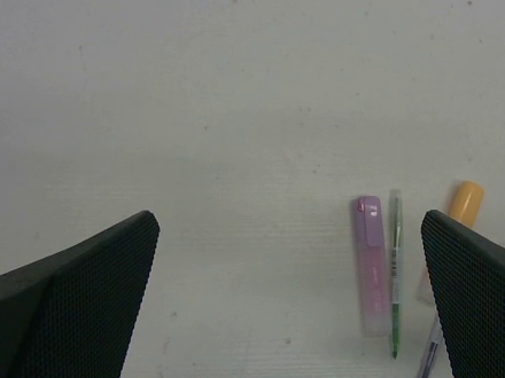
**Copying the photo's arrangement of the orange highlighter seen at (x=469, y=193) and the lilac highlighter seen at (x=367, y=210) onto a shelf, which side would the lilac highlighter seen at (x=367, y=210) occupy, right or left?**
left

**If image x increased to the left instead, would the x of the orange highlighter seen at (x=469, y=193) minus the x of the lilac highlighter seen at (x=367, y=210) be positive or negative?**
negative

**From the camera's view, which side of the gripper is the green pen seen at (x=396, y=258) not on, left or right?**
left

